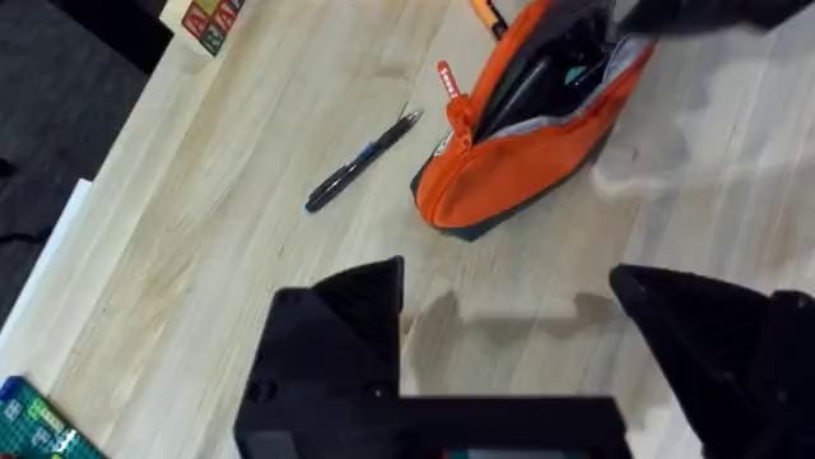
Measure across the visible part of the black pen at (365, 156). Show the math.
Actual size ~ 14.1 cm
Edge pixels: (306, 209), (418, 111)
Size in the image = sqrt((418 - 306)**2 + (209 - 111)**2) = 149 px
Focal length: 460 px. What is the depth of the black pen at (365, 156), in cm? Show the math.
Depth = focal length * actual size / size in the image = 460 * 14.1 / 149 = 43.5 cm
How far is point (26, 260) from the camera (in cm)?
169.9
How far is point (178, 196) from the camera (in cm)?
48.8
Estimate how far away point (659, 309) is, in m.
0.14
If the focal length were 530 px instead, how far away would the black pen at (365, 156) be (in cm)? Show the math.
Depth = focal length * actual size / size in the image = 530 * 14.1 / 149 = 50.2 cm
